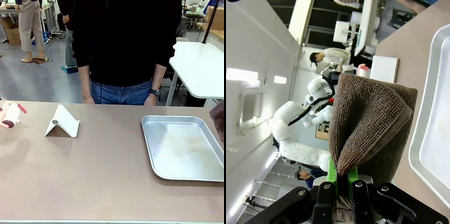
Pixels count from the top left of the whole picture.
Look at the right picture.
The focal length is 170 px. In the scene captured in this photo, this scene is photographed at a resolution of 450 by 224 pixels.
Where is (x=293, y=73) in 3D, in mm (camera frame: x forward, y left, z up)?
(5386, 1477, 1254)

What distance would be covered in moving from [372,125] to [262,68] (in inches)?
141.53

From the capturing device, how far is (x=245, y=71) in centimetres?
259.3

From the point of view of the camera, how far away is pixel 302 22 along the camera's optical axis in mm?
4960

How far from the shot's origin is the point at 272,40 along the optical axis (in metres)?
3.401

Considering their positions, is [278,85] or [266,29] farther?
[278,85]

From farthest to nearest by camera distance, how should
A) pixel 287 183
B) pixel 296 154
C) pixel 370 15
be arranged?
1. pixel 287 183
2. pixel 370 15
3. pixel 296 154

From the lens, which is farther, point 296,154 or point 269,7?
point 269,7

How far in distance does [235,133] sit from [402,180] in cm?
287.8

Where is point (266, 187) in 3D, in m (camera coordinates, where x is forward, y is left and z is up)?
(3.678, 1.786, -1.861)

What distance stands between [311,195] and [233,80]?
2.756m

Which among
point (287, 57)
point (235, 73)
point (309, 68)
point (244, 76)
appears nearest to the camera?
point (235, 73)

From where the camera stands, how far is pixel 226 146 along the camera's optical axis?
227.9cm

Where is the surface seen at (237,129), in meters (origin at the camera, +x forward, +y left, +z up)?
(2.617, 1.759, -0.299)

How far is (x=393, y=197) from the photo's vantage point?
8.3 cm

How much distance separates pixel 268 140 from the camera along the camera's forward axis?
13.978 ft

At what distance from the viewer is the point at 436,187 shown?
0.276m

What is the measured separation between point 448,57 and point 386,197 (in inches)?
15.00

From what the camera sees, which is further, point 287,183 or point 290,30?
point 290,30

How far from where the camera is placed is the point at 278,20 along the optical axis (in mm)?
3425

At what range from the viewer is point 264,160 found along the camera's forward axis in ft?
13.358

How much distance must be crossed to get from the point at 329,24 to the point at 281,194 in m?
5.235

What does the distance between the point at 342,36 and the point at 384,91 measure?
5298 mm
